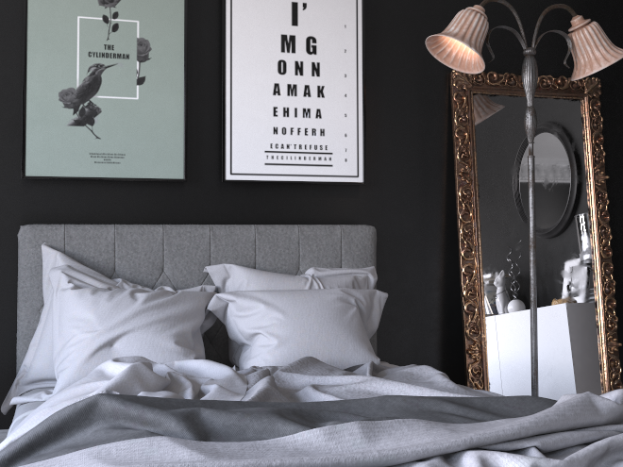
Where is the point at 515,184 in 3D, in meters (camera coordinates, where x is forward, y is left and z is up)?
(4.77, -1.17, 0.28)

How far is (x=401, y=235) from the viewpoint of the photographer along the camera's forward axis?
465 centimetres

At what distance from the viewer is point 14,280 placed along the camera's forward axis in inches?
160

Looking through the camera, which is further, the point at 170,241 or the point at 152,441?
the point at 170,241

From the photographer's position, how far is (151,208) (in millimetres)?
4254

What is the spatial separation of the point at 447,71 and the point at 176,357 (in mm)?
2332

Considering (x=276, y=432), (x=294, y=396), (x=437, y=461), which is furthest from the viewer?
(x=294, y=396)

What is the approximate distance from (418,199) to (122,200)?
162cm

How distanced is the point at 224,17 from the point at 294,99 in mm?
557

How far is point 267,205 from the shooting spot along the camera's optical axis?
4429 mm

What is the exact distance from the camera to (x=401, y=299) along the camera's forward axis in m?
4.65

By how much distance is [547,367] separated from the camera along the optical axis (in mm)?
4715

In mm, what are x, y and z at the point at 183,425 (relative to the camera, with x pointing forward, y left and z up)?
(2145, 323, -484)

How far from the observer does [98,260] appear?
4.01 meters

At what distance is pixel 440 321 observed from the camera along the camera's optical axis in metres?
4.71

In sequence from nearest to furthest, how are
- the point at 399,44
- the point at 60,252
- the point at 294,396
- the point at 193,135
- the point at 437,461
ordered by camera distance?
the point at 437,461
the point at 294,396
the point at 60,252
the point at 193,135
the point at 399,44

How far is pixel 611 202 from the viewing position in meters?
5.05

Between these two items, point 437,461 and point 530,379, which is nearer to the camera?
point 437,461

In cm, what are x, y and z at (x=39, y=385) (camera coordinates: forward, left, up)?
(367, 118, -65)

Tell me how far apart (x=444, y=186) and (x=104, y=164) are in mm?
1872

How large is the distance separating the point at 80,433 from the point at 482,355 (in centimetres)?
285

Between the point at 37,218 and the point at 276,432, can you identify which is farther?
the point at 37,218

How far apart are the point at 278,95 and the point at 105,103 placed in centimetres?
89
